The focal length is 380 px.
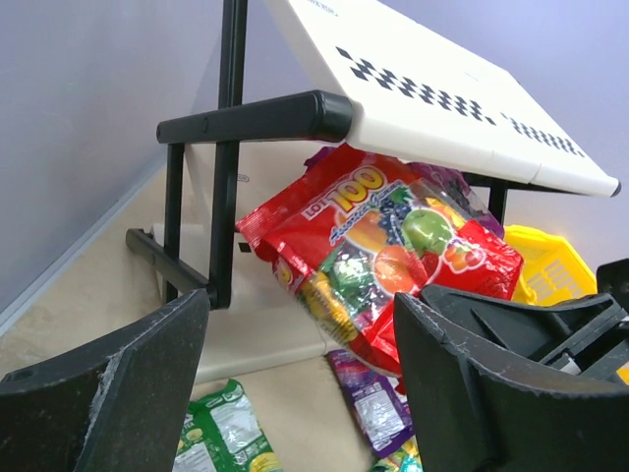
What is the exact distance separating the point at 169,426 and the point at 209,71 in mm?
761

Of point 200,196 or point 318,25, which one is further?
point 200,196

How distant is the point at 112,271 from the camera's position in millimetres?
537

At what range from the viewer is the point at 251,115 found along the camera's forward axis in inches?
10.14

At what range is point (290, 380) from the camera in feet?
1.88

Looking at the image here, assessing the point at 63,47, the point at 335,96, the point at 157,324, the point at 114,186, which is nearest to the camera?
the point at 157,324

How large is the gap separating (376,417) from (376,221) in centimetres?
41.3

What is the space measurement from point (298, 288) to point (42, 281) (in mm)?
406

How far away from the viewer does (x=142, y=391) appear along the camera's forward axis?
0.306 feet

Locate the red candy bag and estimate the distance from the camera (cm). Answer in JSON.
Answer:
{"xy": [382, 236], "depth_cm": 26.5}

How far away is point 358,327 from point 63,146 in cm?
37.9

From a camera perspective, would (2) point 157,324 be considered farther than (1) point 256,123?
No

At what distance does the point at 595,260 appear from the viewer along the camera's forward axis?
870mm

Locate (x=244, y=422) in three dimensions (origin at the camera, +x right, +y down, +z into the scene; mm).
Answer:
(-97, 231, 481)

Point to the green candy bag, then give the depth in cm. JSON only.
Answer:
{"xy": [221, 433], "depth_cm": 45.7}

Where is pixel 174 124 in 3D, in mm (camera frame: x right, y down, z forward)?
(-144, -113, 375)

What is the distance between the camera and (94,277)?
1.707ft

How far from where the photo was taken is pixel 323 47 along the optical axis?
25.0 centimetres

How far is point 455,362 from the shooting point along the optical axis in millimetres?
84
